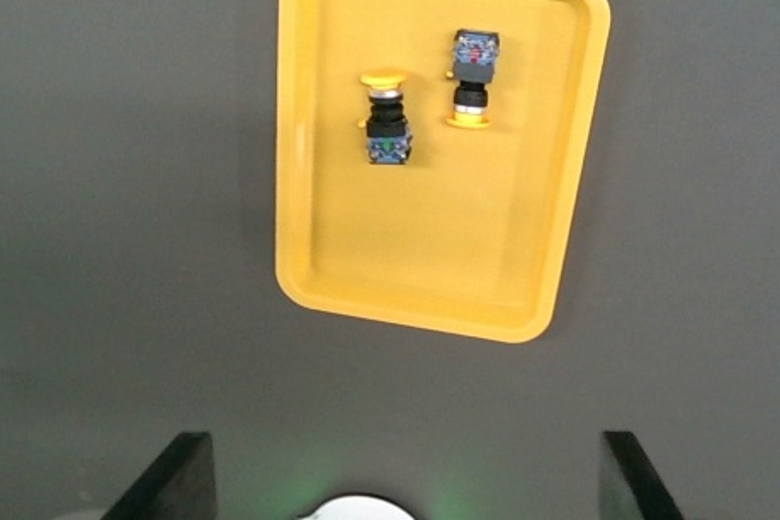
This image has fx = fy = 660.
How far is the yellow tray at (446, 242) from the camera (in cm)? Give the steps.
Physical size ≈ 26.1 cm
Edges: (279, 123), (581, 162)
Size in pixels = √((581 − 279)² + (162 − 123)²) = 305 px
Depth = focal length × physical size / size in pixels = 660 × 26.1 / 305 = 56.5 cm
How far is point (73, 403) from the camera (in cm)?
77.2
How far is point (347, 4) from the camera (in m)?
0.553
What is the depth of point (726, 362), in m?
0.629
